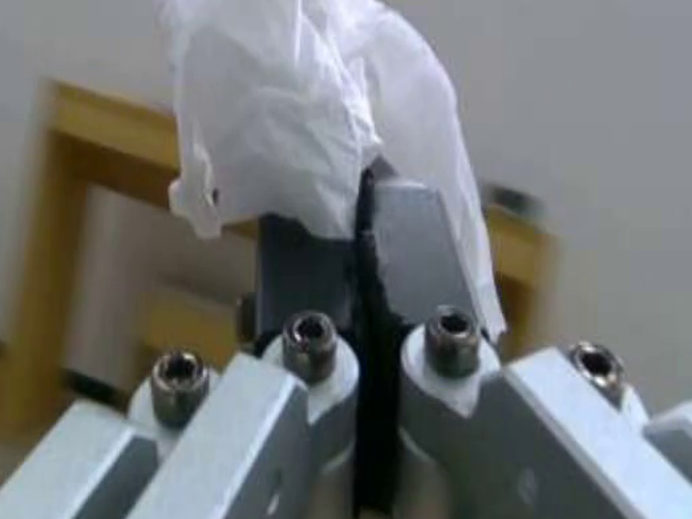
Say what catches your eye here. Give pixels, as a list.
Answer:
- tissue [294,57]

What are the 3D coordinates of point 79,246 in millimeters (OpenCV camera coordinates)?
(-883, -32, 2069)

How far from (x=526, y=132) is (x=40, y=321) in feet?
5.266

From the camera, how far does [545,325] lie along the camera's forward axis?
85.55 inches

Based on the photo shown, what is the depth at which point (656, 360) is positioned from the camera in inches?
84.96

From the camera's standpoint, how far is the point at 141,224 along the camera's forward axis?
2218mm

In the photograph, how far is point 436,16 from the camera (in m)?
2.116

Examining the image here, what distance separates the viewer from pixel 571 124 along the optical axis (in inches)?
83.65

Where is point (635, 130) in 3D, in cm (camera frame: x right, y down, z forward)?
(89.9, -30.9, 211.1)

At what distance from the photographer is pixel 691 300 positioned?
2137 mm

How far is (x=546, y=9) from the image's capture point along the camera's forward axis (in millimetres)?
2099

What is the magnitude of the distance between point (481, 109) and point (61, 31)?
146.9 centimetres

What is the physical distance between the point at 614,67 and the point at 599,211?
34.5cm

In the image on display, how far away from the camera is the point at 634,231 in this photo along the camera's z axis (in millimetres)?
2134

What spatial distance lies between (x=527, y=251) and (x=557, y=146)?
50.2 centimetres
